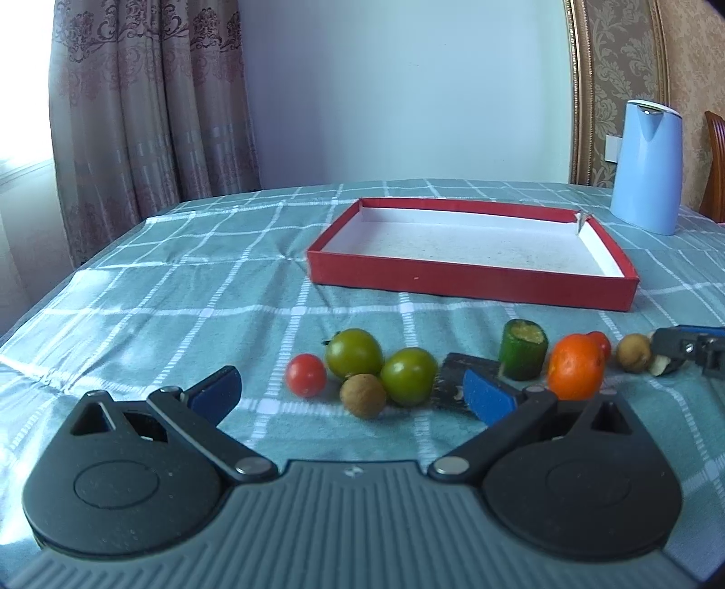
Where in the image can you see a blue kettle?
(646, 168)

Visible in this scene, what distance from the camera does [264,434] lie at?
17.2cm

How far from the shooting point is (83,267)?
434mm

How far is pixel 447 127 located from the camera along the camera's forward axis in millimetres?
1073

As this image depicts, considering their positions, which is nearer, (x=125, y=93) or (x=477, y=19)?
(x=125, y=93)

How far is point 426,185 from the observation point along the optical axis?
64.6 centimetres

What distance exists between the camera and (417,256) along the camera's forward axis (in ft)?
1.171

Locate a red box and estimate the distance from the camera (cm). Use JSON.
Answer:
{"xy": [471, 279], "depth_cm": 26.9}

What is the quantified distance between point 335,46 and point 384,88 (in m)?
0.252

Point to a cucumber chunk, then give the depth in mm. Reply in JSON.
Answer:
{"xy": [522, 349], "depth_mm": 188}

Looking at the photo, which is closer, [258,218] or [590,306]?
[590,306]

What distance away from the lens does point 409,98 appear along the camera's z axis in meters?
1.058

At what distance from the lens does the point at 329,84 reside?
43.44 inches

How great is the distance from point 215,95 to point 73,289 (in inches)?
39.81

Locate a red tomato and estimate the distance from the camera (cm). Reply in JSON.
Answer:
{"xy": [306, 375], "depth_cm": 19.5}

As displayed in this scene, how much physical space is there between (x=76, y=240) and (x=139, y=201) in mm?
240

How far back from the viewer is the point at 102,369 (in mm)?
220

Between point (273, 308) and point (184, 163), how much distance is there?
3.023ft

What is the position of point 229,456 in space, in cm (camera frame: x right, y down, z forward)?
(-2.6, 3.6, 6.2)

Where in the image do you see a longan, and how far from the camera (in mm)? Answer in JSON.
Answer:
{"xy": [364, 395], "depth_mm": 175}

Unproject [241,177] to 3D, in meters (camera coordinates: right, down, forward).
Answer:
(-0.470, -0.461, 1.324)

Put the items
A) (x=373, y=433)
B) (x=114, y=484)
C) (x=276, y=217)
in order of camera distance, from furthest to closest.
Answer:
(x=276, y=217), (x=373, y=433), (x=114, y=484)
